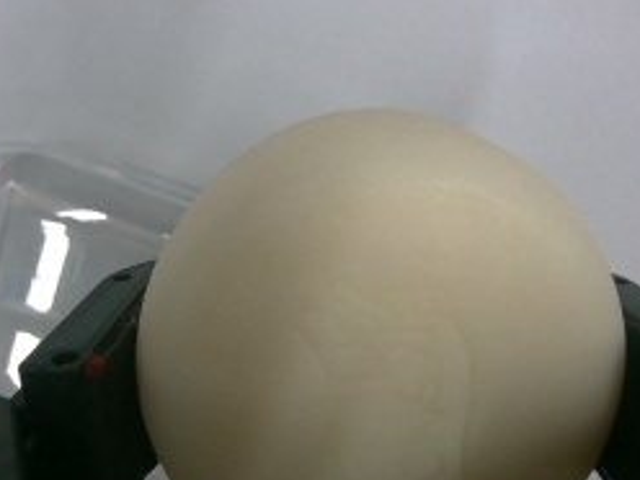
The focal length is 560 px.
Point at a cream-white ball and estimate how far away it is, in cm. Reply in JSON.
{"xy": [383, 339], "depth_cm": 7.0}
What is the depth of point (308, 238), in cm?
6.8
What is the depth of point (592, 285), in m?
0.074
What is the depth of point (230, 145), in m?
0.153
